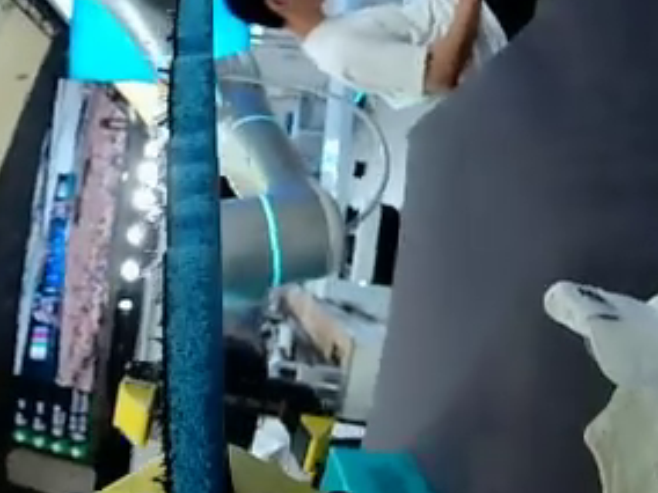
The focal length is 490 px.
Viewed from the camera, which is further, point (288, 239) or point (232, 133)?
point (232, 133)

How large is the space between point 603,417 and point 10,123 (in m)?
6.305

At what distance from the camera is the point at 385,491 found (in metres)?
0.641

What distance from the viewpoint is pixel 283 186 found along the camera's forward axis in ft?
1.820

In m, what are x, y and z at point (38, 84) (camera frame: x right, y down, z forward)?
(-3.703, -2.217, 5.370)

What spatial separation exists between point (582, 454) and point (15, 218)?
6476 mm

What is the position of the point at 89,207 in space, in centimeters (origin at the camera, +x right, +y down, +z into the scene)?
(-297.8, -51.7, 560.6)

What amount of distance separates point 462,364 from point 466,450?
0.427 ft

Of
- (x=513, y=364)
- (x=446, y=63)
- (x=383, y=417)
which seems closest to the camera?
(x=513, y=364)

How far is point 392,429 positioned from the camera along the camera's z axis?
0.919 metres

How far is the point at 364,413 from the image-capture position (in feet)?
8.673

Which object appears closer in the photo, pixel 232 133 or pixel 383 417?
pixel 232 133

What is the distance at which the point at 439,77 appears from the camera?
1.175m

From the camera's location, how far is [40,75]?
17.609 ft

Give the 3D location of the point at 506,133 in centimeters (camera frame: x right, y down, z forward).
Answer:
(25.2, -15.4, 63.9)

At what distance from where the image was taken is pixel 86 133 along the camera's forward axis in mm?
5656

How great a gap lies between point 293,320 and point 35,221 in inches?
145.00

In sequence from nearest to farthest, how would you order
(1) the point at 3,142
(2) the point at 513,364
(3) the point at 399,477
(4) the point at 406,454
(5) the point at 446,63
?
(2) the point at 513,364 < (3) the point at 399,477 < (4) the point at 406,454 < (5) the point at 446,63 < (1) the point at 3,142

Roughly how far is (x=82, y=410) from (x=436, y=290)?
5982 mm

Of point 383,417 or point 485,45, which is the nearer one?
point 383,417

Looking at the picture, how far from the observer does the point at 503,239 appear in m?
0.628

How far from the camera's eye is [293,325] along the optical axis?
437.3 cm

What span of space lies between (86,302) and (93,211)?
1158mm
